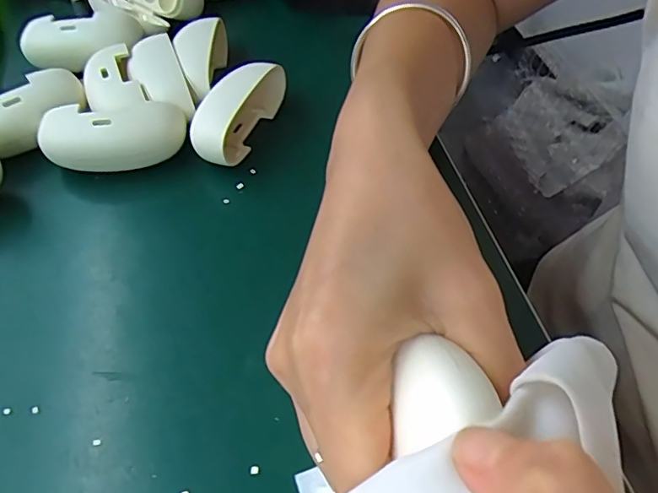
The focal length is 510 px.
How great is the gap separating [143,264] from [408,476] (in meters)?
0.157

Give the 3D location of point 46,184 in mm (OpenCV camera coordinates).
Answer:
(-143, -31, 259)

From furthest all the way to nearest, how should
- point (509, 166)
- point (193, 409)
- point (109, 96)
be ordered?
point (509, 166) > point (109, 96) > point (193, 409)

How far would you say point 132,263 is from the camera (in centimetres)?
22.6

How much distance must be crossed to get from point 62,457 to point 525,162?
1.050 meters

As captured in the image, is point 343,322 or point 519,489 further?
point 343,322

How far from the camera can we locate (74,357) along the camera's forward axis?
7.87 inches

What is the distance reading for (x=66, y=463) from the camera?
0.176 m

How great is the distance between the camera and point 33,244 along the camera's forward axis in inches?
10.02

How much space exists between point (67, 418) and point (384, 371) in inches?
4.96

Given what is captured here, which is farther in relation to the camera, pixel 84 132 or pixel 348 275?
pixel 84 132

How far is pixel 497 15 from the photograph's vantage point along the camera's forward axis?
0.298m

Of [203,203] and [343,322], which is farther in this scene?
[203,203]

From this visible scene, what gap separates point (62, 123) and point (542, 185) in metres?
0.957

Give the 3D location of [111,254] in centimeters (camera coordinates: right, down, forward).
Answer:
(-9.7, 0.4, 22.9)

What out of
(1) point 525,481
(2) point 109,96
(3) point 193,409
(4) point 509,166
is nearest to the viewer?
(1) point 525,481

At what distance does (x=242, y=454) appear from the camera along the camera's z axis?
6.93 inches

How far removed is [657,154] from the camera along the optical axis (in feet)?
0.675

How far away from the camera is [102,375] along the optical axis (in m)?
0.195

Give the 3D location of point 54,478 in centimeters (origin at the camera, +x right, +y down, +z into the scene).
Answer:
(-9.3, 7.8, 17.4)

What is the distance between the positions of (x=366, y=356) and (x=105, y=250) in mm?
152

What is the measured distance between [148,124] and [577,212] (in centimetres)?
89.0

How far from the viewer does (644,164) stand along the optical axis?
0.703 ft
